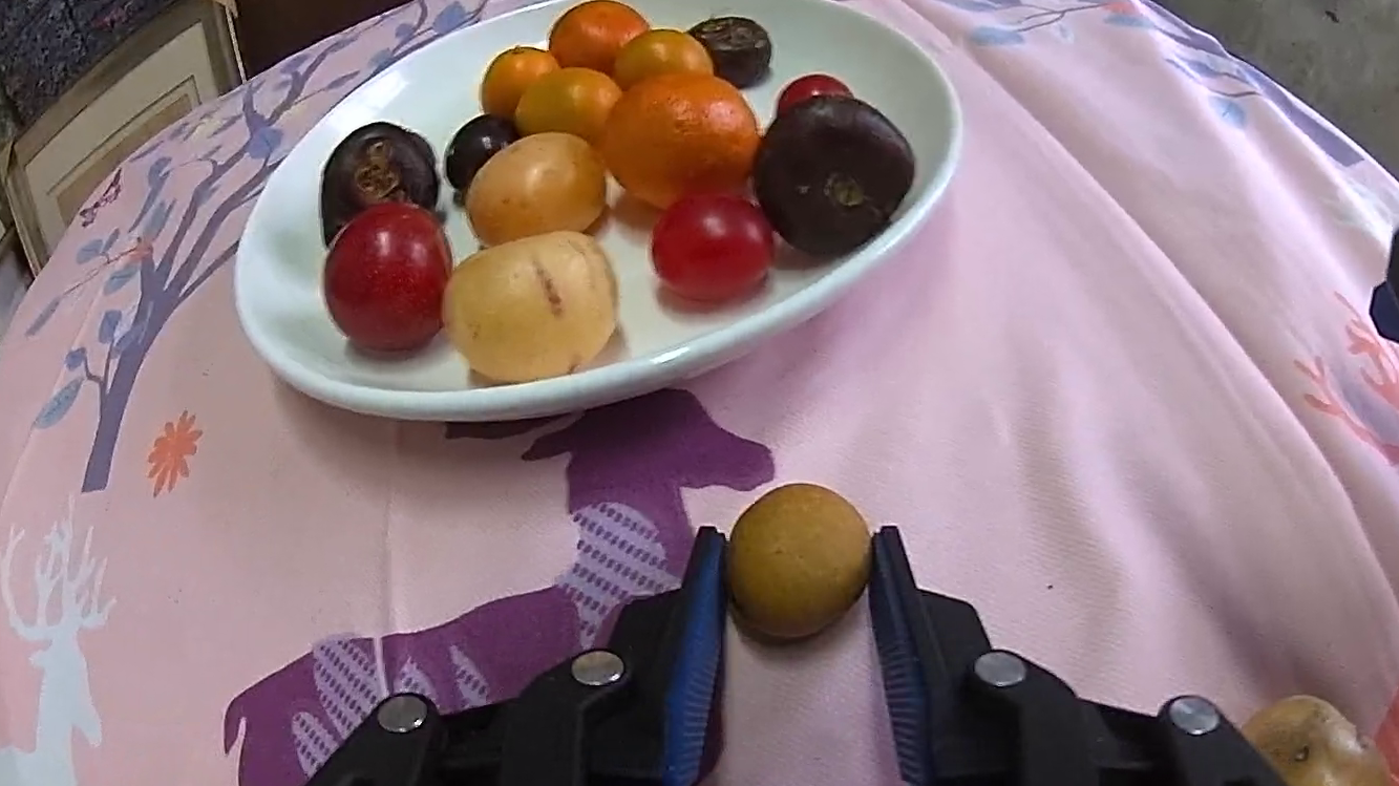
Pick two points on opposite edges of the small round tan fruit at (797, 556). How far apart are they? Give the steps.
Actual size ≈ 3.0 cm
Endpoints: (794, 641), (801, 483)
Size in the image = √((801 - 794)² + (641 - 483)²) = 158 px
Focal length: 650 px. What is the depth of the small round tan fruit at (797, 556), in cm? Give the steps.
Distance = focal length · actual size / size in the image = 650 · 3.0 / 158 = 12.3 cm
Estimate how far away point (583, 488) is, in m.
0.143
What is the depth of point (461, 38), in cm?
24.4
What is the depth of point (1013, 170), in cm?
22.4
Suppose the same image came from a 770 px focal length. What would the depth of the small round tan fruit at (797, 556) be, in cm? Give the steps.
Distance = focal length · actual size / size in the image = 770 · 3.0 / 158 = 14.6 cm
